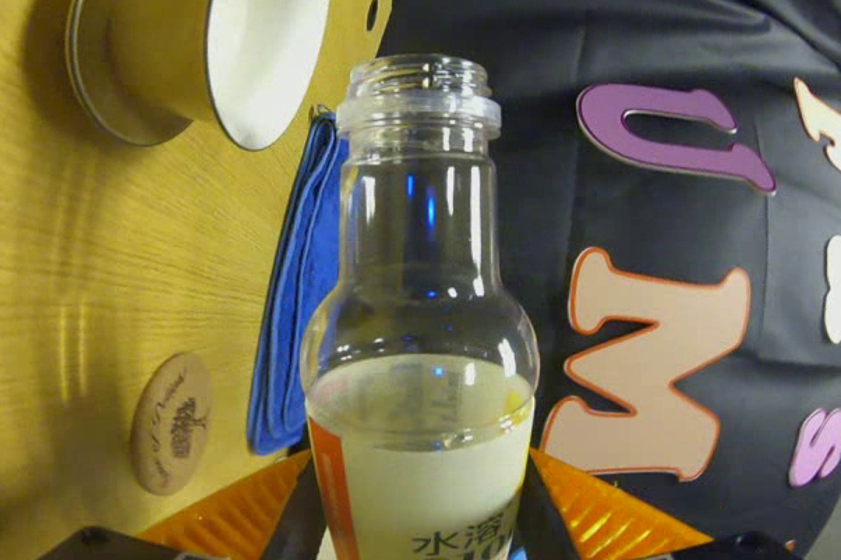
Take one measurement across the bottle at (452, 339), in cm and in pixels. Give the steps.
Physical size ≈ 5.5 cm
Edges: (304, 339), (534, 339)
Apparent size = 534 - 304 = 230 px
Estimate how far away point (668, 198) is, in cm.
63.0
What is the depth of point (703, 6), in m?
0.684
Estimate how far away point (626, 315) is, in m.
0.585
